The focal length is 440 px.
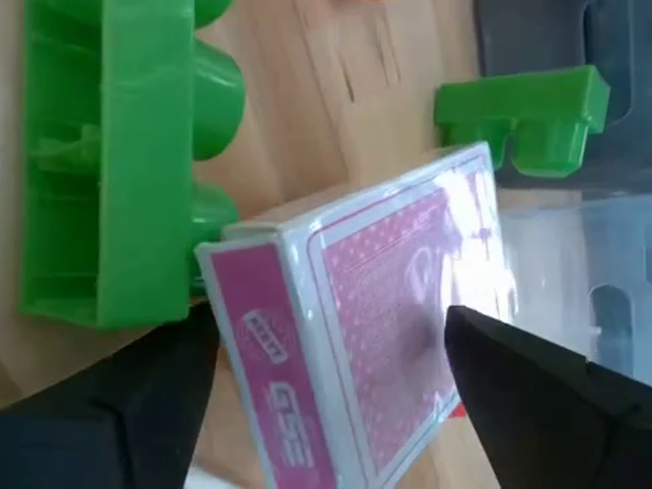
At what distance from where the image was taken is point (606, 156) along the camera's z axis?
0.747ft

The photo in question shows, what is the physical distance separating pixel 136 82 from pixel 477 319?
8.1cm

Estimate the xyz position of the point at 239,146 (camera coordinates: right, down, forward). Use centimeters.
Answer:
(-2.5, -2.8, 12.5)

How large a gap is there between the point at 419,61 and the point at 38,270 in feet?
0.58

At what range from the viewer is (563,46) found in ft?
0.73

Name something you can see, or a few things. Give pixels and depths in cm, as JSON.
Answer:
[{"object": "red-backed card pack", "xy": [386, 306], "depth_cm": 9.6}]

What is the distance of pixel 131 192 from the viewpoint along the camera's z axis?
7.0 centimetres

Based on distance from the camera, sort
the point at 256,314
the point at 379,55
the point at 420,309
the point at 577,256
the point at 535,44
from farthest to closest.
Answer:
the point at 577,256
the point at 535,44
the point at 379,55
the point at 420,309
the point at 256,314

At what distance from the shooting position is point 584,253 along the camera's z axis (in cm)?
25.1

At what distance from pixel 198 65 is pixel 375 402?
7.6 centimetres

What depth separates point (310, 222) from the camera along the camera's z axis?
0.259 ft

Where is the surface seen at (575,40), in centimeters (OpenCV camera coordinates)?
(11.8, -9.7, 21.9)

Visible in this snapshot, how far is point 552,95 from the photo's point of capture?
18.0cm

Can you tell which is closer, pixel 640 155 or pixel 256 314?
pixel 256 314

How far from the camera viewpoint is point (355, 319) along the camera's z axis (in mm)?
88

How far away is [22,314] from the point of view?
0.08m

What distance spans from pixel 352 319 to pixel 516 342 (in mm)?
31

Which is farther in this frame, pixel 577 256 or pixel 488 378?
pixel 577 256
